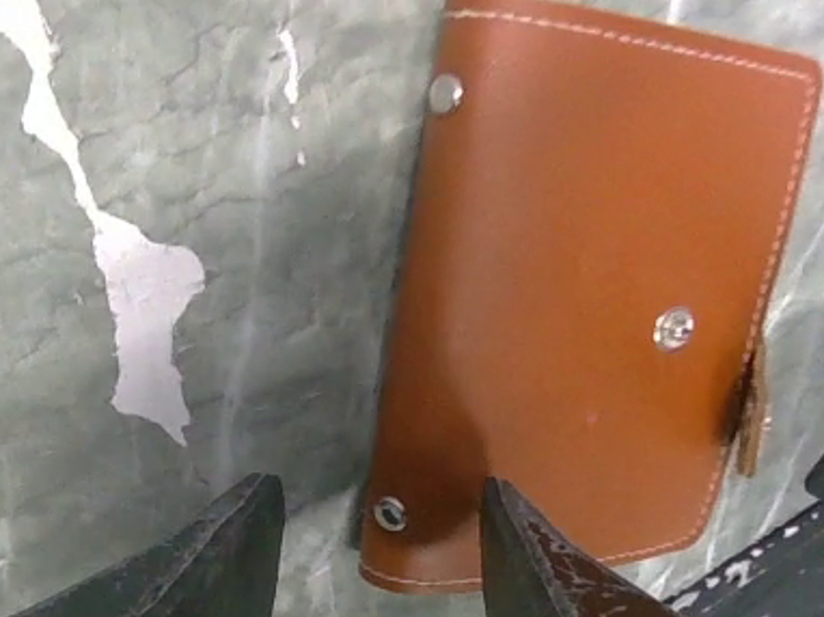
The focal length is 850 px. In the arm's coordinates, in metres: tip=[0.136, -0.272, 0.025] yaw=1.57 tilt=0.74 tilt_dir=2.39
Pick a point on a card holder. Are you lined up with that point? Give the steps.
Card holder: pixel (613, 160)
Where the gripper would land if lowered straight down: (370, 463)
Gap right in the image ≈ 0.037 m
Gap up in the image ≈ 0.057 m
Image right, in the arm's axes = (cos(yaw), sin(yaw)) = (cos(1.57), sin(1.57)) = (0.001, 1.000)
Image up, in the arm's axes = (-sin(yaw), cos(yaw)) = (-1.000, 0.001)
Move = gap right × image right + gap up × image up = 0.037 × (0.001, 1.000) + 0.057 × (-1.000, 0.001) = (-0.057, 0.037) m
Goal = tip + move = (0.136, -0.272) + (-0.057, 0.037) = (0.079, -0.235) m
Distance to move = √((-0.057)² + 0.037²) = 0.068 m
Lined up (within 0.02 m)? 0.068 ≥ 0.02, so no
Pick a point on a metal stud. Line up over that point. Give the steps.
Metal stud: pixel (676, 328)
Where the gripper would land if lowered straight down: (370, 463)
Gap right in the image ≈ 0.055 m
Gap up in the image ≈ 0.024 m
Image right, in the arm's axes = (cos(yaw), sin(yaw)) = (cos(1.57), sin(1.57)) = (0.001, 1.000)
Image up, in the arm's axes = (-sin(yaw), cos(yaw)) = (-1.000, 0.001)
Move = gap right × image right + gap up × image up = 0.055 × (0.001, 1.000) + 0.024 × (-1.000, 0.001) = (-0.024, 0.055) m
Goal = tip + move = (0.136, -0.272) + (-0.024, 0.055) = (0.112, -0.217) m
Distance to move = √((-0.024)² + 0.055²) = 0.060 m
Lined up to begin with (within 0.02 m)? 0.060 ≥ 0.02, so no
